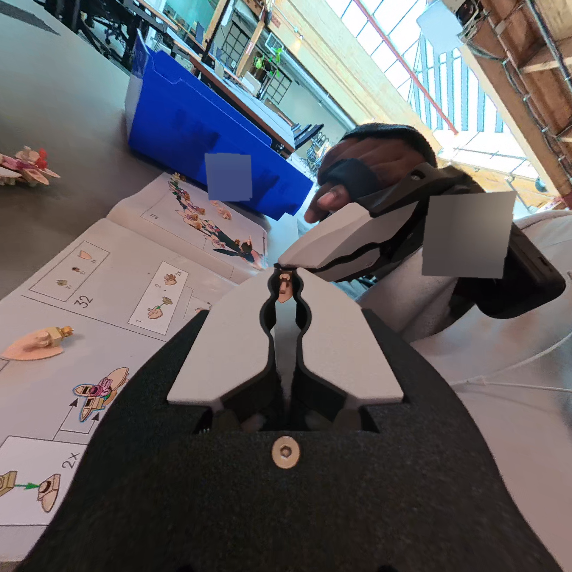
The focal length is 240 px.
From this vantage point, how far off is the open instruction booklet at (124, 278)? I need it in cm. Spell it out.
Eighteen centimetres.
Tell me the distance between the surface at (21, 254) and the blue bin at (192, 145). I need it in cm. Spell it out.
Twenty-five centimetres.
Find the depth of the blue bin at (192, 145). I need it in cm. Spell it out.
Thirty-three centimetres.
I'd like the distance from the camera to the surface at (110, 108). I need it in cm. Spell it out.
Thirty-seven centimetres.
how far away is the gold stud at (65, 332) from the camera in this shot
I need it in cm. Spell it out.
Thirteen centimetres.
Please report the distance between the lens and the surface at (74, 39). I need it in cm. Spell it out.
Forty-nine centimetres.
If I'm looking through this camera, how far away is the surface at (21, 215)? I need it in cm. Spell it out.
Sixteen centimetres.
